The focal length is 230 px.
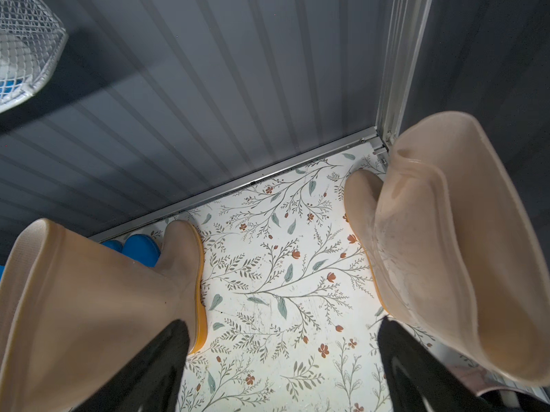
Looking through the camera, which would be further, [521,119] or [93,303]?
[93,303]

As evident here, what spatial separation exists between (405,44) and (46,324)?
0.534 meters

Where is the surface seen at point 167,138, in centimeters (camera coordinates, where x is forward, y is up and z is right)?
(42.7, 11.4, -19.3)

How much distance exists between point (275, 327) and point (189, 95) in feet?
1.252

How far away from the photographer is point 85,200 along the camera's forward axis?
20.35 inches

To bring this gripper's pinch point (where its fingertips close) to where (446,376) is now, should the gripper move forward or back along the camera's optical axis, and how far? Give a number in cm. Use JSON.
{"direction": "back", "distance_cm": 3.4}

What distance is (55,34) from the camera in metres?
0.221

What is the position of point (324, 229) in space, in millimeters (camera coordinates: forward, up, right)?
(442, -41, 96)

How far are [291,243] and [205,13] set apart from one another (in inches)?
13.84

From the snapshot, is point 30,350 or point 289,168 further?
point 289,168

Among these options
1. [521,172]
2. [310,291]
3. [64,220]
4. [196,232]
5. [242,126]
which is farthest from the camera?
[64,220]

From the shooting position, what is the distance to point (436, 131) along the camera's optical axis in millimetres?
166

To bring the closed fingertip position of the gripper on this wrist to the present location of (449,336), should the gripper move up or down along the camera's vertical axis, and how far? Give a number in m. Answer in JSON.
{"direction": "down", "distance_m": 0.028}

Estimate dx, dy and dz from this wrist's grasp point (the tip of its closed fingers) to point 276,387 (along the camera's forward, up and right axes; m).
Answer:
(0.271, -0.216, -0.002)

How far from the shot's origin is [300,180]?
19.60 inches

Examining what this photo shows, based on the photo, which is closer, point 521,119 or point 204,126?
point 521,119

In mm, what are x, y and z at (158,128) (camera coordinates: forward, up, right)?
(405, 124, -199)

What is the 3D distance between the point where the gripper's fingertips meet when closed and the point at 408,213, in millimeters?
140

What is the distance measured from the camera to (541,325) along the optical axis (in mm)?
114

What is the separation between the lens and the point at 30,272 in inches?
8.92

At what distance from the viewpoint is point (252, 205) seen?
50.9cm

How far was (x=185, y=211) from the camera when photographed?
1.840 feet

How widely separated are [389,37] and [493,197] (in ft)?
1.038

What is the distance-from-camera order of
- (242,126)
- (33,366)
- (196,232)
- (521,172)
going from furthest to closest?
1. (196,232)
2. (242,126)
3. (521,172)
4. (33,366)

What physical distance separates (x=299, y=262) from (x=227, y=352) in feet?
0.620

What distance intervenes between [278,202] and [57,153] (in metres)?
0.390

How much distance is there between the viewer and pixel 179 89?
0.355 meters
